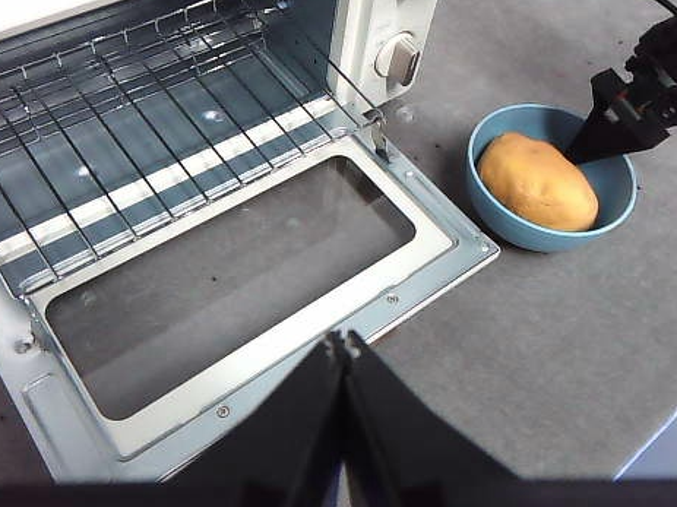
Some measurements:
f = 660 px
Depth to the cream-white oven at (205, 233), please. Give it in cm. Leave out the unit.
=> 47.8
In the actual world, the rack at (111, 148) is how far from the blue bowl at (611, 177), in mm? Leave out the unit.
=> 363
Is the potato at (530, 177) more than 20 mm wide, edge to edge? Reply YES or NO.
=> YES
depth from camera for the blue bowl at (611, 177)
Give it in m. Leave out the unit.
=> 0.487
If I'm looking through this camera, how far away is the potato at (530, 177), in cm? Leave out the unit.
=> 46.2
